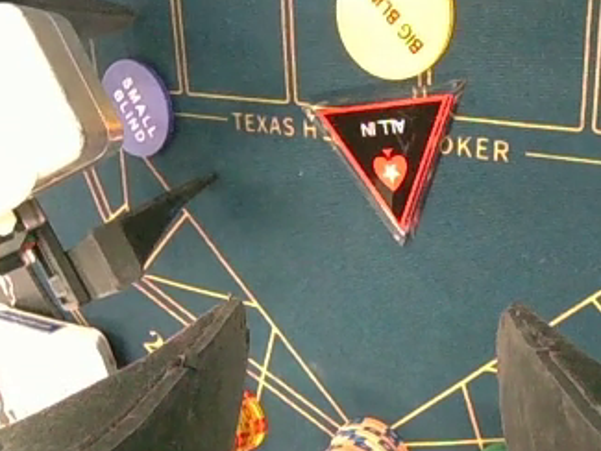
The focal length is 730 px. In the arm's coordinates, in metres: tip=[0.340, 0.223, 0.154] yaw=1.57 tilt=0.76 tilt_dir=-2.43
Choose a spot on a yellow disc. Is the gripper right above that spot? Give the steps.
Yellow disc: at (394, 8)
Spot straight below the gripper: (570, 180)
Gap right in the picture ~ -0.069 m
Gap up in the picture ~ 0.057 m
Picture right, in the arm's axes = (cos(yaw), sin(yaw)) = (cos(1.57), sin(1.57)) = (0.001, 1.000)
Picture up, in the arm's axes = (-sin(yaw), cos(yaw)) = (-1.000, 0.001)
Move = gap right * picture right + gap up * picture up = -0.069 * (0.001, 1.000) + 0.057 * (-1.000, 0.001) = (-0.057, -0.069) m
New position = tip + move = (0.340, 0.223) + (-0.057, -0.069) = (0.283, 0.154) m
Distance to move = sqrt((-0.057)**2 + (-0.069)**2) = 0.089 m
Lined up (within 0.02 m)? 0.089 >= 0.02, so no
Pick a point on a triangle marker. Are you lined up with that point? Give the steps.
Triangle marker: at (389, 141)
Spot straight below the gripper: (570, 180)
Gap right in the picture ~ -0.070 m
Gap up in the picture ~ 0.007 m
Picture right, in the arm's axes = (cos(yaw), sin(yaw)) = (cos(1.57), sin(1.57)) = (0.001, 1.000)
Picture up, in the arm's axes = (-sin(yaw), cos(yaw)) = (-1.000, 0.001)
Move = gap right * picture right + gap up * picture up = -0.070 * (0.001, 1.000) + 0.007 * (-1.000, 0.001) = (-0.007, -0.070) m
New position = tip + move = (0.340, 0.223) + (-0.007, -0.070) = (0.333, 0.153) m
Distance to move = sqrt((-0.007)**2 + (-0.070)**2) = 0.070 m
Lined up (within 0.02 m)? 0.070 >= 0.02, so no
